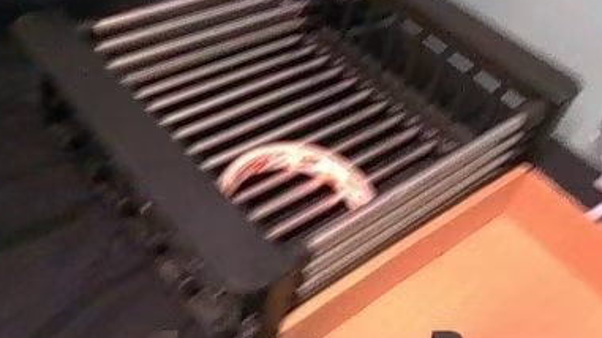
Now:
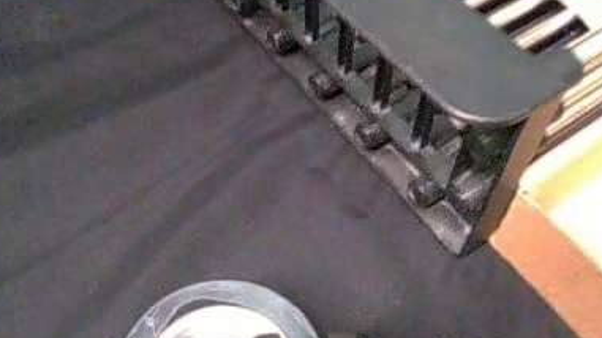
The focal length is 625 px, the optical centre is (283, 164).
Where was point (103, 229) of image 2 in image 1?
out of view
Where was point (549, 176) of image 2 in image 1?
[301, 320]
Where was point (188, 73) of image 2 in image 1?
[46, 227]
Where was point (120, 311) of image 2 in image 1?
out of view
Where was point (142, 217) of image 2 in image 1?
out of view
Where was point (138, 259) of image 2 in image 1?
out of view
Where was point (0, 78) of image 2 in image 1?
out of view
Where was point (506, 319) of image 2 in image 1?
out of view
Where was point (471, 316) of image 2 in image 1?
out of view
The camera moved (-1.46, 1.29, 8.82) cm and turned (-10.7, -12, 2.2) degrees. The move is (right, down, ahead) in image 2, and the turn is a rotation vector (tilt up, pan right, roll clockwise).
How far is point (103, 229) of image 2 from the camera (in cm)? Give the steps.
In image 1: out of view, so can't triangulate
Depth by eye ≈ 23.8 cm
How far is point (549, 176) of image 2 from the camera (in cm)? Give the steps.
In image 1: (301, 320)
Lens distortion: small
Corrected for the turn = (301, 320) rotated by (10.7, 12, -2.2) degrees = (436, 199)
Disparity in x = 436 - 549 = -113 px
Pixels from centre = 436 - 283 = 153 px
Depth = (focal length × move right - pixels from centre × move ahead) / disparity = (625 × (-1.46) - 153 × 8.82) / (-113) = (-912.5 - 1349.46) / (-113) = -2261.96 / (-113) = 20.0 cm
